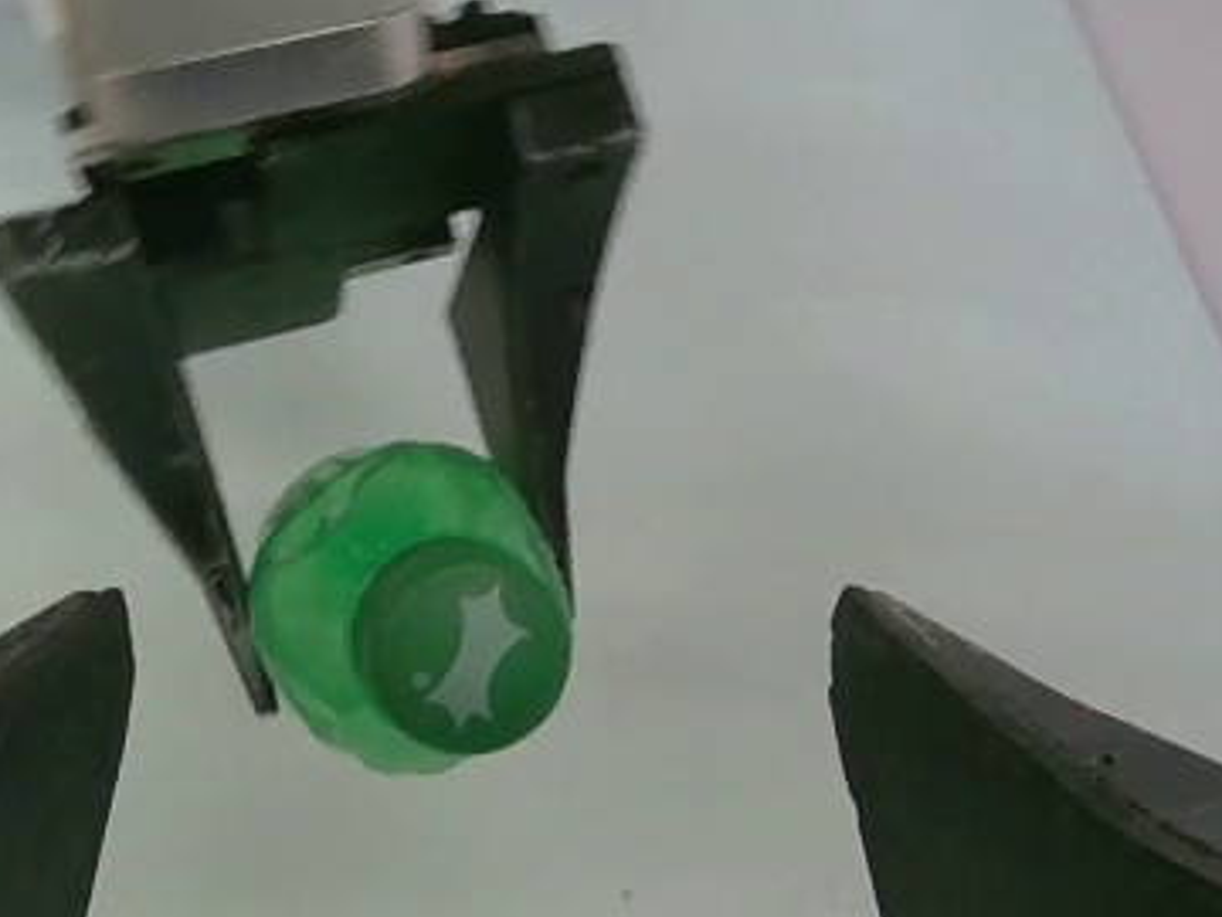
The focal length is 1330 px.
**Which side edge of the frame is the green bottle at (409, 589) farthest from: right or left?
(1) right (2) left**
(1)

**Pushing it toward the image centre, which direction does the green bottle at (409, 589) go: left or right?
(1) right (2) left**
(1)

